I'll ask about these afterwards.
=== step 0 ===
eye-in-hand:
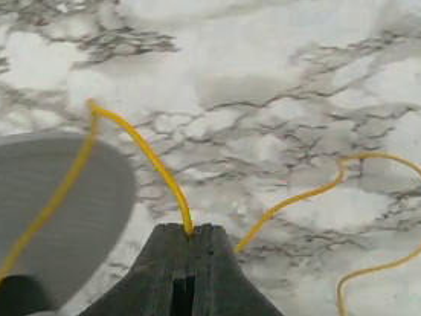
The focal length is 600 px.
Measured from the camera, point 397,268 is 330mm away.
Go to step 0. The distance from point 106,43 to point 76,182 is 195mm.
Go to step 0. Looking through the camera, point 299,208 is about 350mm away.
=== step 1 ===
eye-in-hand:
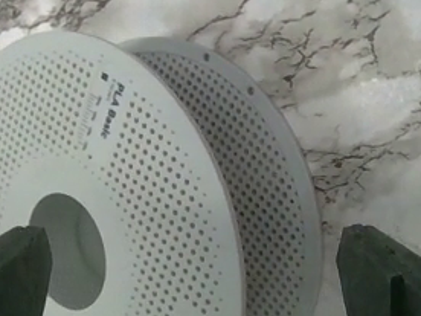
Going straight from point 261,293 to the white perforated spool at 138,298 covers 71mm.
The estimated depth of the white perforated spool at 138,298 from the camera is 249mm.
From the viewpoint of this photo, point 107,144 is 249mm away.
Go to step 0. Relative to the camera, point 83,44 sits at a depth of 407mm.
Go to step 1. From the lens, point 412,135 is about 240mm away.
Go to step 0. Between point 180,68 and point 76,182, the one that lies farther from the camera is point 180,68.
